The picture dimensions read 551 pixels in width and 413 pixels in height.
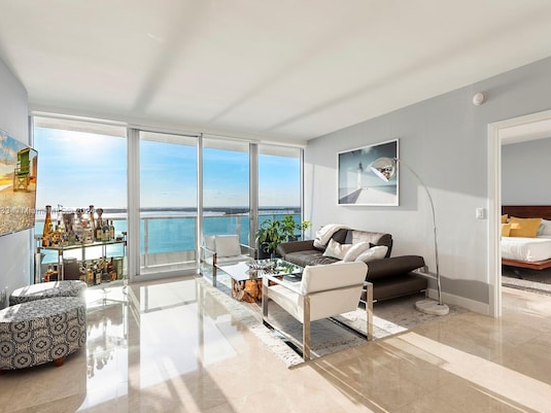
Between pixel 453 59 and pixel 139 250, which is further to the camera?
pixel 139 250

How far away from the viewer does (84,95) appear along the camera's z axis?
12.9 ft

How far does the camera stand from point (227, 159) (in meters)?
5.90

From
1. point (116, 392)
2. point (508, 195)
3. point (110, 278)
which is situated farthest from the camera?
point (508, 195)

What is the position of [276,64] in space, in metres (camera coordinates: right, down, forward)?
(0.02, -1.41, 3.02)

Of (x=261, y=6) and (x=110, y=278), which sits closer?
(x=261, y=6)

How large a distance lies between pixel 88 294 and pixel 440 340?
444 cm

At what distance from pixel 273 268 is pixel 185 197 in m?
2.38

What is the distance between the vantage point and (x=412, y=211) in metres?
4.24

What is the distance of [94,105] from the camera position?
171 inches

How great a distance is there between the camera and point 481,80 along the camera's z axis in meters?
3.34

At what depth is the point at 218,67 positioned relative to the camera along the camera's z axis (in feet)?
10.2

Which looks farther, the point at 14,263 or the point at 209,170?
the point at 209,170

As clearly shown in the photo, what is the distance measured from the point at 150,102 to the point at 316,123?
2598mm

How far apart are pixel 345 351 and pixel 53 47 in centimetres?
367

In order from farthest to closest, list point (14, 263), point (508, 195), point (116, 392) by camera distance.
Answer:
point (508, 195) > point (14, 263) > point (116, 392)

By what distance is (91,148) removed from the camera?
6.37m

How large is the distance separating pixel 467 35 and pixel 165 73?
288 centimetres

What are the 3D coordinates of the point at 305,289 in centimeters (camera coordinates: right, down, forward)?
(26, 70, 249)

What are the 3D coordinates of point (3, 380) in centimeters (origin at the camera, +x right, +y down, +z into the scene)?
(-195, 126, 227)

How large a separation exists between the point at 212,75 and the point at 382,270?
2.89 meters

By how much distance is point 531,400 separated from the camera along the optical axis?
5.89ft

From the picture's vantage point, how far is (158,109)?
14.8ft
